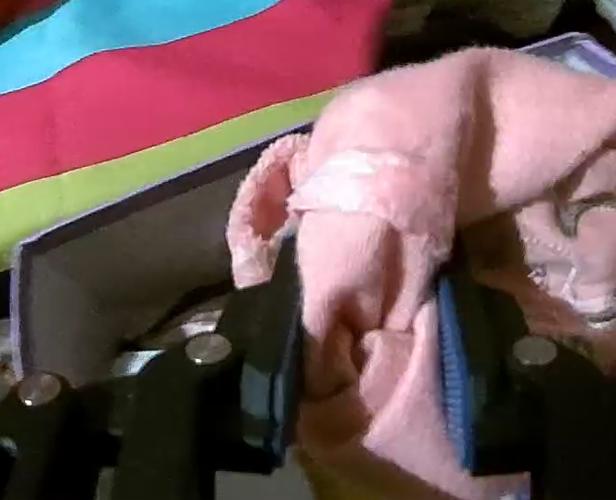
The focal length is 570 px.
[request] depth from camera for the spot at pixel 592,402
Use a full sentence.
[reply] The camera sees the spot at pixel 592,402 at a depth of 6.9 centimeters.
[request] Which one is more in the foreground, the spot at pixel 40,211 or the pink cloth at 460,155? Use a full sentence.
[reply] Of the two, the spot at pixel 40,211 and the pink cloth at 460,155, the one nearest the camera is the pink cloth at 460,155.
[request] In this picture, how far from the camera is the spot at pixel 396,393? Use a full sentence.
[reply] In camera coordinates, the spot at pixel 396,393 has a depth of 9.6 centimeters.
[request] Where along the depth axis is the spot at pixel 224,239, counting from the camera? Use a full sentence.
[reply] Looking through the camera, the spot at pixel 224,239 is about 28.0 centimeters away.
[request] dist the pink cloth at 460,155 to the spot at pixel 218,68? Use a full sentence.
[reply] The distance separating the pink cloth at 460,155 and the spot at pixel 218,68 is roughly 20.9 centimeters.
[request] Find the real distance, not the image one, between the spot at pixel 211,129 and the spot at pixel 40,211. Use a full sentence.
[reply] From the spot at pixel 211,129 to the spot at pixel 40,211 it is 9.5 centimeters.
